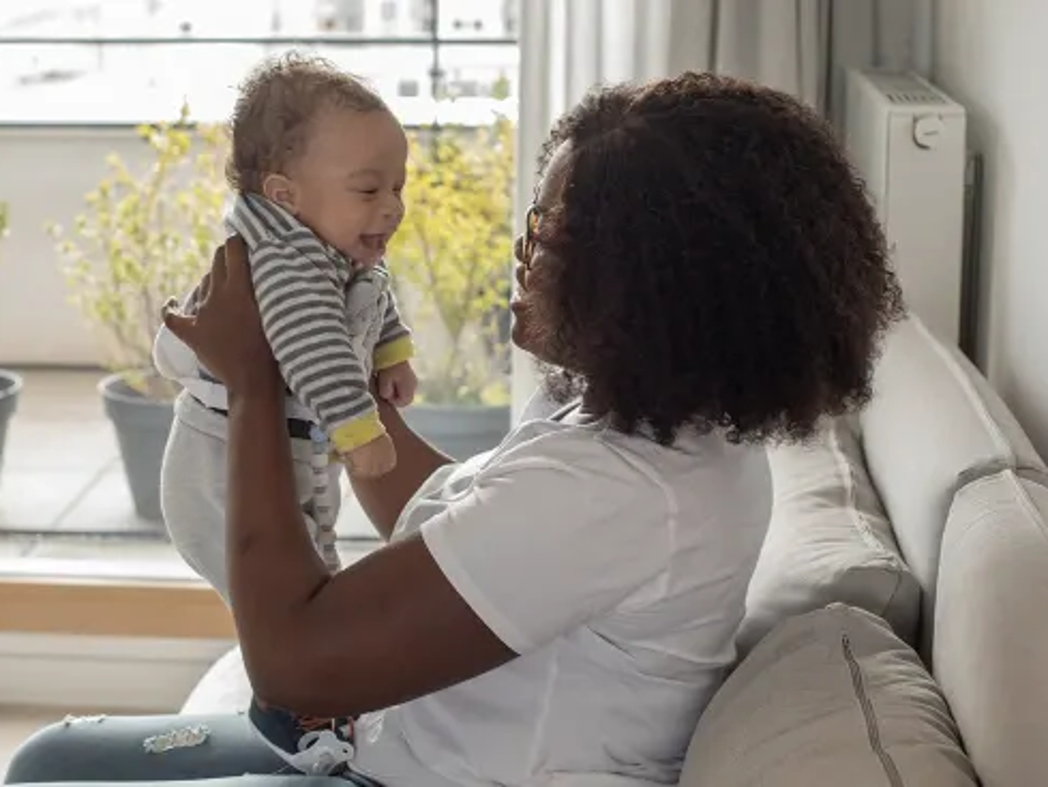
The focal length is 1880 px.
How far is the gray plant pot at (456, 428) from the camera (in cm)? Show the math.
Endpoints: (404, 419), (510, 421)
Real span ≈ 18.8 cm
Span in pixels = √((510 − 404)² + (421 − 419)²) = 106 px
Distance = focal length × real span / span in pixels = 1880 × 18.8 / 106 = 333.4 cm
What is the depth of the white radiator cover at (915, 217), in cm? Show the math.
Endpoints: (911, 73), (911, 312)
Real span ≈ 30.5 cm
Span in pixels = 312 − 73 = 239 px
Distance = focal length × real span / span in pixels = 1880 × 30.5 / 239 = 239.9 cm
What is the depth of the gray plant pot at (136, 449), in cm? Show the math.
Endpoints: (115, 375), (160, 523)
Real span ≈ 29.1 cm
Span in pixels = √((160 − 115)² + (523 − 375)²) = 155 px
Distance = focal length × real span / span in pixels = 1880 × 29.1 / 155 = 353.0 cm
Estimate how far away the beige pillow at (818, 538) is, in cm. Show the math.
Endpoints: (846, 420), (740, 657)
Real span ≈ 24.3 cm
Span in pixels = √((846 − 740)² + (657 − 420)²) = 260 px
Distance = focal length × real span / span in pixels = 1880 × 24.3 / 260 = 175.7 cm
